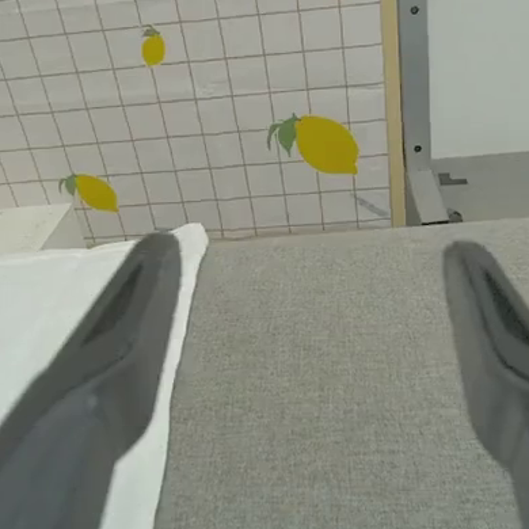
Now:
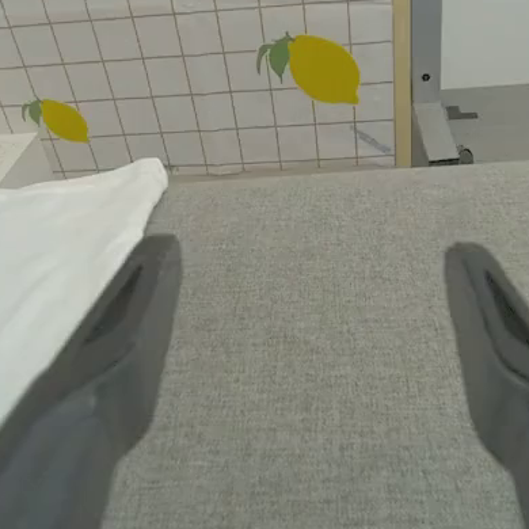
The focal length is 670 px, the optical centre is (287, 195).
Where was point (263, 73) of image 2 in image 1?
[273, 149]
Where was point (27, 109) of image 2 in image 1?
[64, 182]
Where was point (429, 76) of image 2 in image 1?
[420, 148]
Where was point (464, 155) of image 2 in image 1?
[453, 217]
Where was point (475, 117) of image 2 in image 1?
[464, 183]
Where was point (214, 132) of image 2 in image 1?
[230, 200]
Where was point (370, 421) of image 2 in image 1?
[365, 397]
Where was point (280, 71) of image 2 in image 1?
[288, 146]
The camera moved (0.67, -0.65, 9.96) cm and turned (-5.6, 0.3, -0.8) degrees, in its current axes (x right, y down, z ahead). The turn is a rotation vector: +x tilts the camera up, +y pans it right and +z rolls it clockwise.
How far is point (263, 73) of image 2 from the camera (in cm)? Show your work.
In image 1: (273, 149)
Lens distortion: small
With the camera's turn undone = (273, 149) rotated by (5.6, -0.3, 0.8) degrees = (270, 82)
Parallax in y = 82 - 73 = 9 px, too small to triangulate
Estimated depth ≈ 79.3 cm
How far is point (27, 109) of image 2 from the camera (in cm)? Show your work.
In image 1: (64, 182)
Lens distortion: small
With the camera's turn undone = (64, 182) rotated by (5.6, -0.3, 0.8) degrees = (59, 113)
Parallax in x = 59 - 27 = 32 px
Pixels from centre = 59 - 287 = -228 px
Depth = (focal length · move right - pixels from centre · move ahead) / parallax = (670 · 0.67 - (-228) · 9.96) / 32 = (448.9 - (-2270.88)) / 32 = 2719.78 / 32 = 85.0 cm
